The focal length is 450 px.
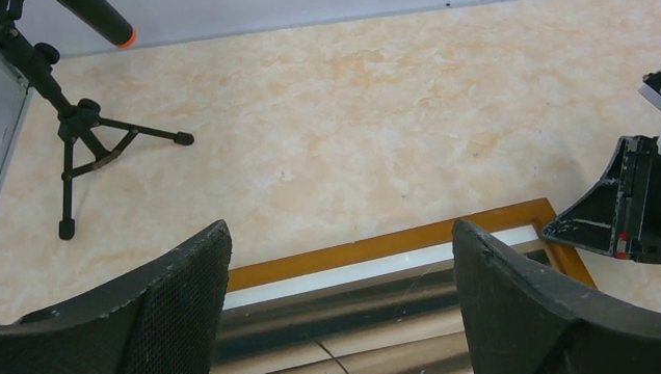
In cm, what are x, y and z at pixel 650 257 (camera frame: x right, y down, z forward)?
(25.0, 5.5, 34.4)

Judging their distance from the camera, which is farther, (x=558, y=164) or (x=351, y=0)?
(x=351, y=0)

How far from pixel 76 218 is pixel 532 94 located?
554 mm

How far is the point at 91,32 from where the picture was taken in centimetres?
63.1

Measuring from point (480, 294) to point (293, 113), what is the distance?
0.461m

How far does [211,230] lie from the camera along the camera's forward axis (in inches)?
5.23

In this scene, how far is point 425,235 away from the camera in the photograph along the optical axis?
17.97 inches

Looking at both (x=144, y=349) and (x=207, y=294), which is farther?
(x=207, y=294)

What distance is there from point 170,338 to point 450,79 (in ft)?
1.769

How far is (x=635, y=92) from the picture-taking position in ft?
1.770

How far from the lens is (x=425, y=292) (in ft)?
1.398

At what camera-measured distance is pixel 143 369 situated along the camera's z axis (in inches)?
3.28

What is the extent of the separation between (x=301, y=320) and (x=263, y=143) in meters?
0.216

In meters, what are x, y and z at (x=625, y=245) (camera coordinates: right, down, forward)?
(0.229, 0.046, 0.343)

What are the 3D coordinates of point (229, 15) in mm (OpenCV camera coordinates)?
(-148, -250, 648)

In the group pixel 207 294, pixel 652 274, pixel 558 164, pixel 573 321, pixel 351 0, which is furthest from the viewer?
pixel 351 0

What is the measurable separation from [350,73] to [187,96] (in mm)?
216

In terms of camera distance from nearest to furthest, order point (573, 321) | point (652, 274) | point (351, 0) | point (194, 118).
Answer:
point (573, 321), point (652, 274), point (194, 118), point (351, 0)

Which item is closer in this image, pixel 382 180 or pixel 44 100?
pixel 382 180

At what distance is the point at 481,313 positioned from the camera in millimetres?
118

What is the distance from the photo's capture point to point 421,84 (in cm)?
56.9

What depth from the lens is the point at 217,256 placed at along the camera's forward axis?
0.429 feet

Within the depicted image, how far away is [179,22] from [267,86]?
0.185 m
